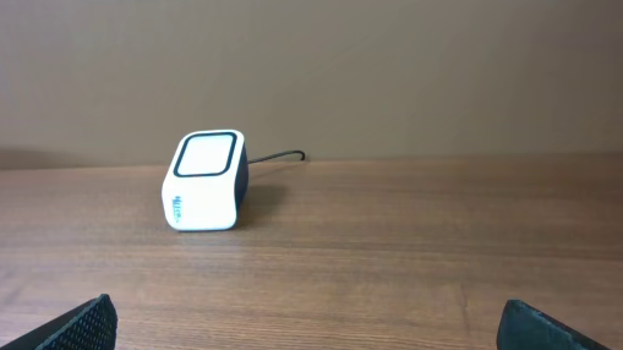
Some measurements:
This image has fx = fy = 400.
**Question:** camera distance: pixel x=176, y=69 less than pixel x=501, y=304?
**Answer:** no

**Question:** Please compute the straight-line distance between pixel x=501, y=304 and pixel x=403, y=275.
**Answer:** ~8.6 centimeters

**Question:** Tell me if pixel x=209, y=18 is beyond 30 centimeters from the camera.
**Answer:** yes

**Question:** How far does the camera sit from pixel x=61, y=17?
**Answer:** ~60.0 centimeters

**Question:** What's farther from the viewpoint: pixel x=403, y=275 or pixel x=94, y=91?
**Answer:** pixel x=94, y=91

